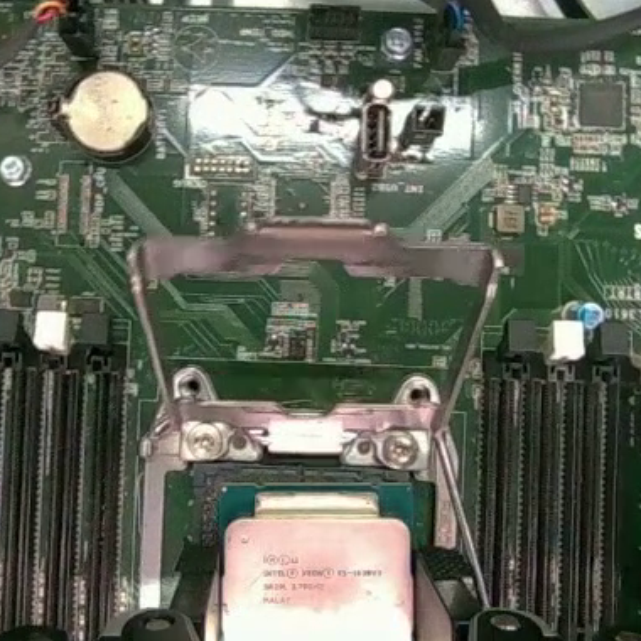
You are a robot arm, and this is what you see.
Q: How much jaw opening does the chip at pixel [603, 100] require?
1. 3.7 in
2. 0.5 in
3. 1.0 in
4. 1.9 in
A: 2
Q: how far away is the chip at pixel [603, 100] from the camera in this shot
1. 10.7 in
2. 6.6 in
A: 2
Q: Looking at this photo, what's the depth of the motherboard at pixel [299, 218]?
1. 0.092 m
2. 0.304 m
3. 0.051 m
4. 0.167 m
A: 4
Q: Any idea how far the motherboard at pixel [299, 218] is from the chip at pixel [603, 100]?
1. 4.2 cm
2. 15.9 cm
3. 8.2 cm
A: 3
